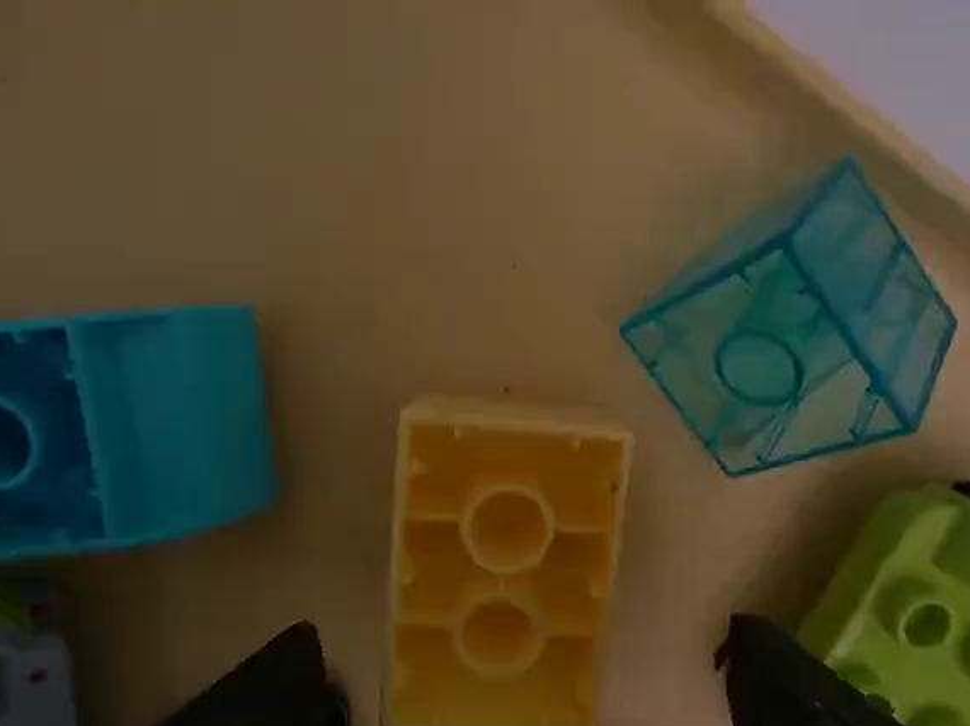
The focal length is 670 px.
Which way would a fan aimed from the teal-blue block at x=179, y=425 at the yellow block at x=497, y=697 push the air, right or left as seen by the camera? right
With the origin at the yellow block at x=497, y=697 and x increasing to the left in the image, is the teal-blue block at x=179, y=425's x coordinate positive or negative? positive
